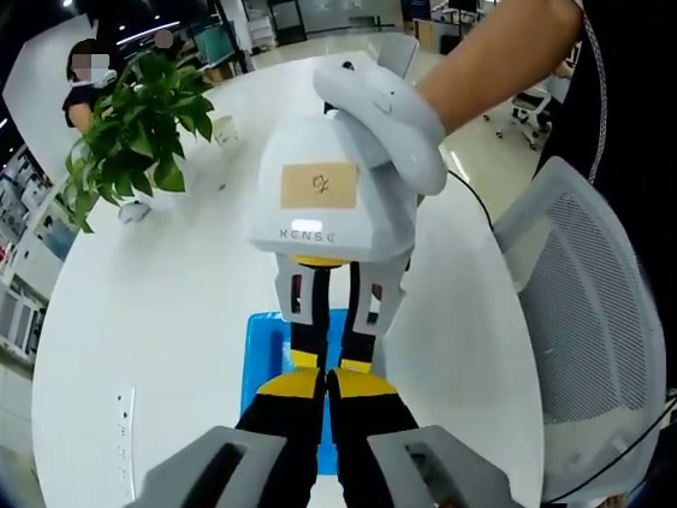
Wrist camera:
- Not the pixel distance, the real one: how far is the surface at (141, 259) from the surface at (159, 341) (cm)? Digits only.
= 21.0
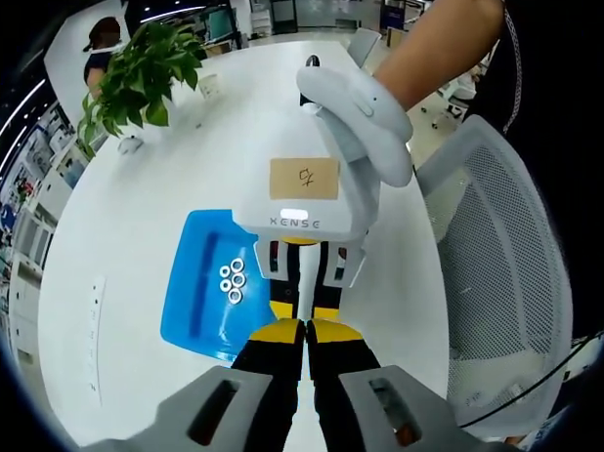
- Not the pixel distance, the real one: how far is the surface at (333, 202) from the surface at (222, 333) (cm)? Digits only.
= 22.3
